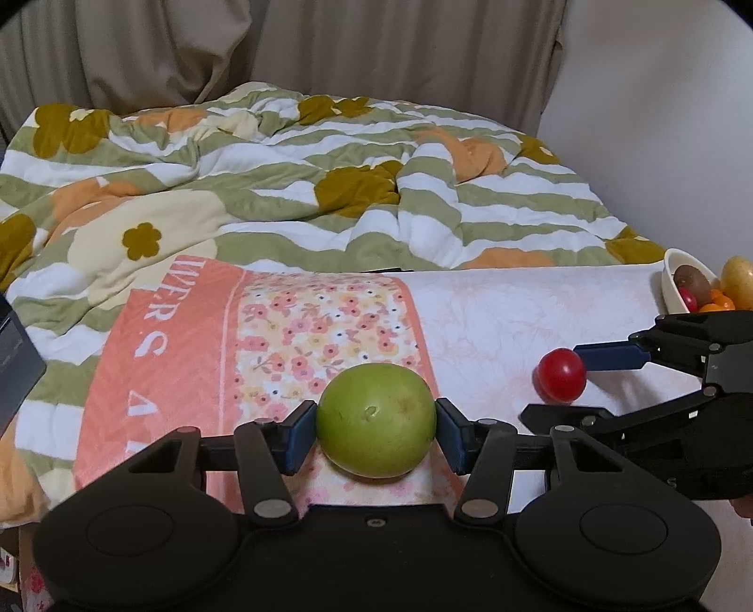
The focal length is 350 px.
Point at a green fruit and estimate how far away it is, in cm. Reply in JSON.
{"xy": [377, 413], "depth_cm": 12.5}
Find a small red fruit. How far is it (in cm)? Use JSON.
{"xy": [560, 370], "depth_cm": 18.2}
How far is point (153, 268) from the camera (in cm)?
44.0
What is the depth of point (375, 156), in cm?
68.9
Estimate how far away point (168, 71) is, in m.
0.723
